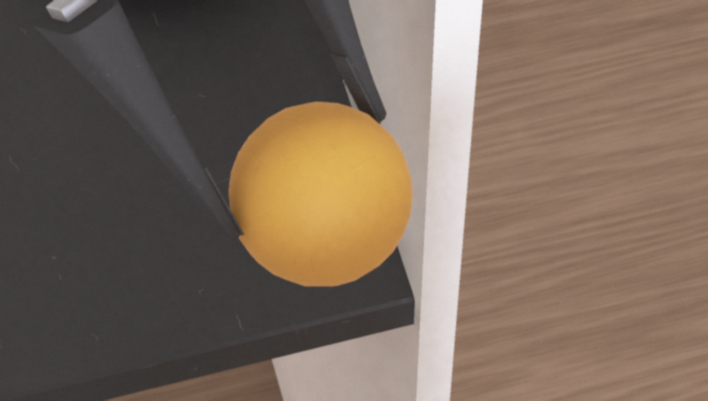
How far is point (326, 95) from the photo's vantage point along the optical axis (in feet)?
3.75

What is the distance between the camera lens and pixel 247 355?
3.537ft

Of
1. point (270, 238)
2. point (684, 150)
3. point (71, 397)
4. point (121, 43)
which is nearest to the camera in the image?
point (121, 43)

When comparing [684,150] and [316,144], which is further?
[684,150]

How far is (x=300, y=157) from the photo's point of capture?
0.82 m

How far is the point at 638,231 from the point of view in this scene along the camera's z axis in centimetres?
217.8

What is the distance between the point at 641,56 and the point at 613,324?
34.2cm

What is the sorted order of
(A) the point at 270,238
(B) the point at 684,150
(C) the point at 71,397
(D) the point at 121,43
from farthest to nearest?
(B) the point at 684,150, (C) the point at 71,397, (A) the point at 270,238, (D) the point at 121,43

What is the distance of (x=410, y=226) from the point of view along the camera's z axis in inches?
40.79

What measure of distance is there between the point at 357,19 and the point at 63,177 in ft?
0.63

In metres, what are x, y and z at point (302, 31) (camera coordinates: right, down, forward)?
(-0.029, -0.096, 1.166)

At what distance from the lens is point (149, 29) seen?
1.17m

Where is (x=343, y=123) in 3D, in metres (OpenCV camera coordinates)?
(-0.004, -0.031, 0.834)

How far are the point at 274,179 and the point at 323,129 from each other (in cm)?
2.9

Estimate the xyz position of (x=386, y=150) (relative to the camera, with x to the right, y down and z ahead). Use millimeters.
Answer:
(13, -20, 838)

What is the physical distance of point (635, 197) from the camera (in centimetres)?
220.0

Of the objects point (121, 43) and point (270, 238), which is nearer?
point (121, 43)

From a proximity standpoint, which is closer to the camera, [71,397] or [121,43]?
[121,43]

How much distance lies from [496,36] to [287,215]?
4.960ft

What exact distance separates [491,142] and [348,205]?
142.3 cm

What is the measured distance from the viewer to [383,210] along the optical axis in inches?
32.82

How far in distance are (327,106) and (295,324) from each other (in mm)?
247

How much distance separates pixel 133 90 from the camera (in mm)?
789
